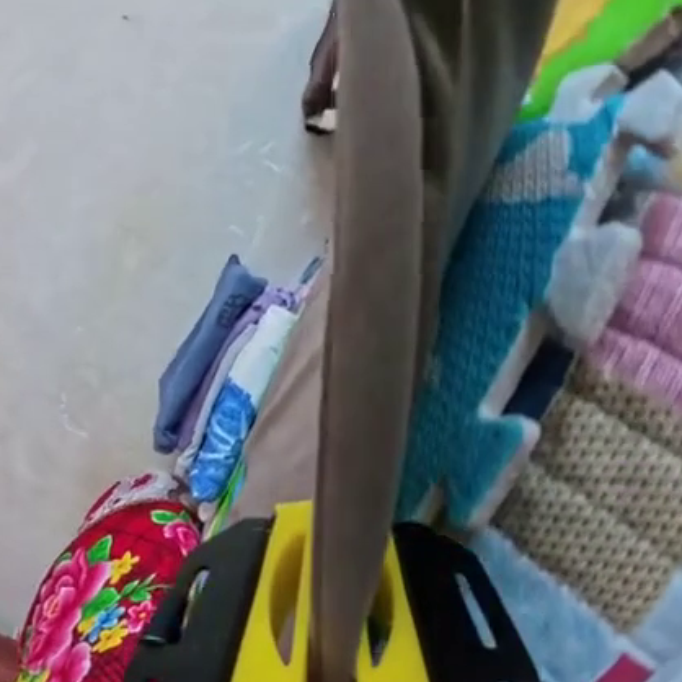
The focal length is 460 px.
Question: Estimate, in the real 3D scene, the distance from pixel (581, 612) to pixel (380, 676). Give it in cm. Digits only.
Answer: 12.9

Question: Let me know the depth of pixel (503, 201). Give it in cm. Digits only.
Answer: 23.2

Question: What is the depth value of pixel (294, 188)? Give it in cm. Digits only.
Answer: 121.1

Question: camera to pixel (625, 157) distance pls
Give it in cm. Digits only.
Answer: 17.2

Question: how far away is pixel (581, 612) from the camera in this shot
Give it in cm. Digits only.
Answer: 14.2

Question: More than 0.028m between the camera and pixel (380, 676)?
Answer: Yes.

